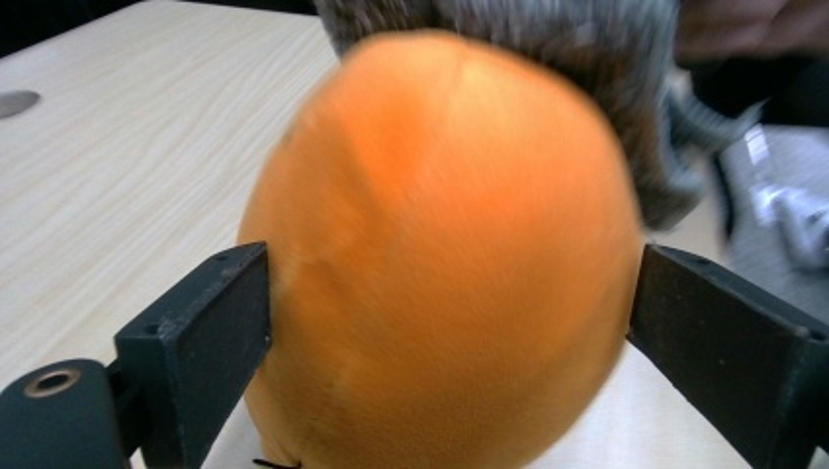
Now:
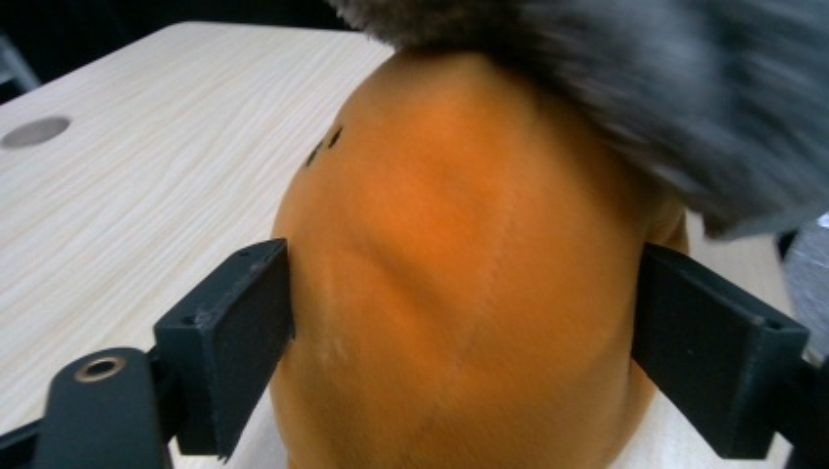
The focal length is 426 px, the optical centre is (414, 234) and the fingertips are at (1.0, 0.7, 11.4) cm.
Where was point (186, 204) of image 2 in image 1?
[171, 181]
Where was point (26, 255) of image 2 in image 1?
[5, 229]
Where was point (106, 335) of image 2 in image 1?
[96, 307]
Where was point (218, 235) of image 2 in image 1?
[206, 212]
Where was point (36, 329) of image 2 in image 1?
[22, 301]
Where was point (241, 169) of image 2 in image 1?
[226, 149]
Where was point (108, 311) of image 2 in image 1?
[96, 284]
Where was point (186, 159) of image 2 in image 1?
[168, 137]
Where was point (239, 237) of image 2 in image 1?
[227, 214]
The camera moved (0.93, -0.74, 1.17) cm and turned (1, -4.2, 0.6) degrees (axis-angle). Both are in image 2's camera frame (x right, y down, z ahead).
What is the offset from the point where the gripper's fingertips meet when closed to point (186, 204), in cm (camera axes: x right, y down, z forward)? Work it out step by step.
Same point in image 1: (171, 181)
Lens distortion: small
Without the rotation = (171, 181) rotated by (-1, 4.2, -0.6) degrees = (211, 193)
Parallax in x = 211 − 186 = 25 px
Pixels from centre = 211 − 414 = -203 px
Depth = (focal length × move right − pixels from centre × move ahead) / parallax = (426 × 0.93 − (-203) × 1.17) / 25 = (396.18 − (-237.51)) / 25 = 633.69 / 25 = 25.3 cm
Right of the camera = (x − centre x) × depth / focal length = (186 − 414) × 25.3 / 426 = -13.5 cm
Down from the camera = (y − centre y) × depth / focal length = (204 − 234) × 25.3 / 426 = -1.8 cm
From the fingertips = (right, down, depth) − fingertips = (-13.5, -1.8, 25.3) − (1.0, 0.7, 11.4) = (-14.5, -2.5, 13.9) cm
Between the fingers? no
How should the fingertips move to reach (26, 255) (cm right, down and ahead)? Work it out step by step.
Same point in image 1: (5, 229)
Lens distortion: small
Without the rotation = (5, 229) rotated by (-1, 4.2, -0.6) degrees = (61, 240)
Parallax in x = 61 − 26 = 35 px
Pixels from centre = 61 − 414 = -353 px
Depth = (focal length × move right − pixels from centre × move ahead) / parallax = (426 × 0.93 − (-353) × 1.17) / 35 = (396.18 − (-413.01)) / 35 = 809.19 / 35 = 23.1 cm
Right of the camera ≈ -21.3 cm
Down from the camera ≈ 1.1 cm
From the fingertips = (right, down, depth) − fingertips = (-21.3, 1.1, 23.1) − (1.0, 0.7, 11.4) = (-22.3, 0.4, 11.7) cm
Between the fingers? no
